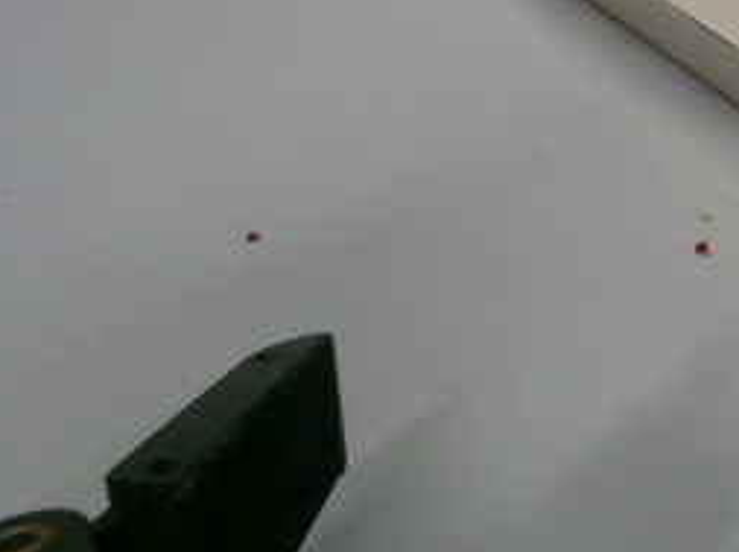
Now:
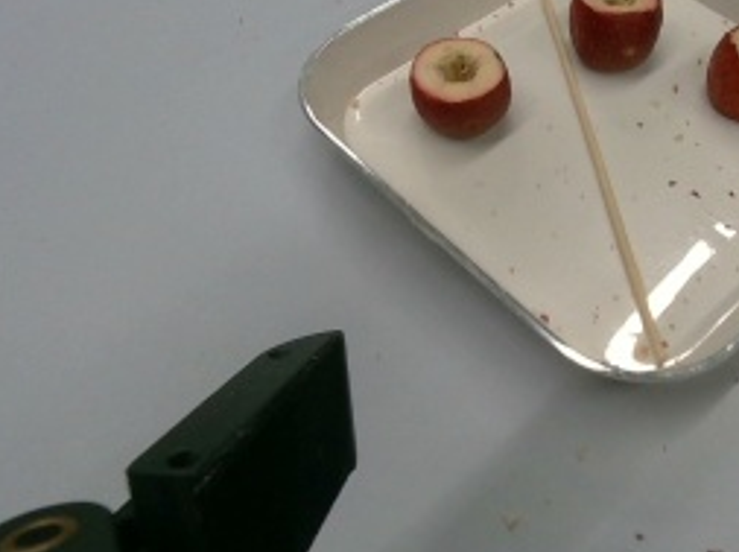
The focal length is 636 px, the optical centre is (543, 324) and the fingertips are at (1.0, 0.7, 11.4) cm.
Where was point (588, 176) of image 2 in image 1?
out of view
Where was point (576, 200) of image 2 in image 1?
[736, 0]
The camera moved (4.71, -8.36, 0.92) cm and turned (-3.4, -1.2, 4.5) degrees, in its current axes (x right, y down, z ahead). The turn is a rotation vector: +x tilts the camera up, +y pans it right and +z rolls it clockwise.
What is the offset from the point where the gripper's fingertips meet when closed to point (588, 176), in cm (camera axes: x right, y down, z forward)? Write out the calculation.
Match in image 1: out of view, so can't triangulate
Estimated depth ≈ 18.7 cm
Right of the camera = (x − centre x) × depth ÷ focal length = (588 − 543) × 18.7 ÷ 636 = 1.3 cm
Down from the camera = (y − centre y) × depth ÷ focal length = (176 − 324) × 18.7 ÷ 636 = -4.4 cm
Offset = (right, down, depth) − fingertips = (1.3, -4.4, 18.7) − (1.0, 0.7, 11.4) = (0.3, -5.1, 7.3) cm
Between the fingers? no
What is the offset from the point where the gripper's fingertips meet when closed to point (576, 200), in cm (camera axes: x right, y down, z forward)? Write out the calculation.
Match in image 1: (736, 0)
Lens distortion: small
Without the rotation = (736, 0) rotated by (3.4, 1.2, -4.5) degrees = (729, -67)
Shift in y = -67 − 200 = -267 px
Pixels from centre = -67 − 324 = -391 px
Depth = (focal length × move down − pixels from centre × move ahead) ÷ shift = (636 × (-8.36) − (-391) × 0.92) ÷ (-267) = (-5316.96 − (-359.72)) ÷ (-267) = -4957.24 ÷ (-267) = 18.6 cm
Right of the camera = (x − centre x) × depth ÷ focal length = (576 − 543) × 18.6 ÷ 636 = 1.0 cm
Down from the camera = (y − centre y) × depth ÷ focal length = (200 − 324) × 18.6 ÷ 636 = -3.6 cm
Offset = (right, down, depth) − fingertips = (1.0, -3.6, 18.6) − (1.0, 0.7, 11.4) = (0.0, -4.3, 7.2) cm
Between the fingers? no
